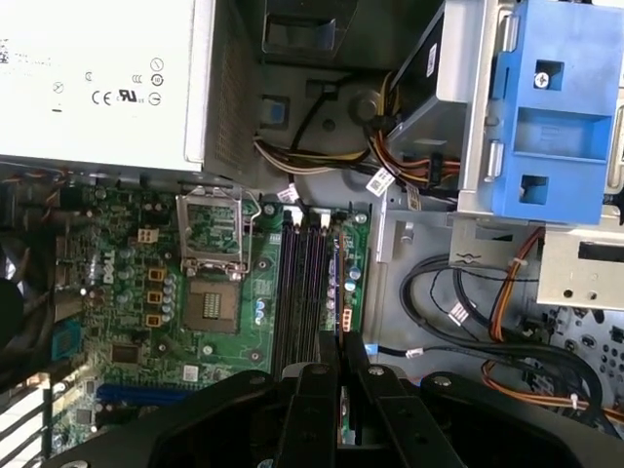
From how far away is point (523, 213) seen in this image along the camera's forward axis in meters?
0.149

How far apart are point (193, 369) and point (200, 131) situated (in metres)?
0.221

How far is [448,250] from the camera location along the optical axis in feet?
1.039

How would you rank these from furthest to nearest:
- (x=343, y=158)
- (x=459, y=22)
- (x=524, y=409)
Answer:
(x=343, y=158) → (x=459, y=22) → (x=524, y=409)

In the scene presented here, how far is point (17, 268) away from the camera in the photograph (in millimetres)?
222

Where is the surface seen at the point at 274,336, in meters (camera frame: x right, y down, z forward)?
(-0.030, 0.077, 0.303)

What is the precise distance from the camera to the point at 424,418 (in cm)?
8.6

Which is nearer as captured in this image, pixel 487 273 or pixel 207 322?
pixel 487 273

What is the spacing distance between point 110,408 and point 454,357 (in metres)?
0.282

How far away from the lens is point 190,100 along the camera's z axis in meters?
0.155

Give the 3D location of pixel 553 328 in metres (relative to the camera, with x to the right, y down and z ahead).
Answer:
(0.187, 0.070, 0.297)

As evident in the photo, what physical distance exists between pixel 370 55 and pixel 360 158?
0.235 feet

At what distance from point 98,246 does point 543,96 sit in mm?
308

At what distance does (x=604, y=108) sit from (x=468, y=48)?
2.21 inches

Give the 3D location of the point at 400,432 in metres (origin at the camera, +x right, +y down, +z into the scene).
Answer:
(0.018, 0.041, 0.081)

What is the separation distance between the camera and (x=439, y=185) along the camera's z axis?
0.275m

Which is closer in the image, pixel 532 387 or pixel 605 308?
pixel 605 308

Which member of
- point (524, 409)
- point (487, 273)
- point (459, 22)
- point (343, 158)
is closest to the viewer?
point (524, 409)

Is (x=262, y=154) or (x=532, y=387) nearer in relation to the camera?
(x=262, y=154)

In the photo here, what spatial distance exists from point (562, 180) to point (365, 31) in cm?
14.0

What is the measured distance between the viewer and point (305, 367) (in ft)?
0.403

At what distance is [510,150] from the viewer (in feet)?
0.481

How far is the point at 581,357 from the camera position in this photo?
0.872ft
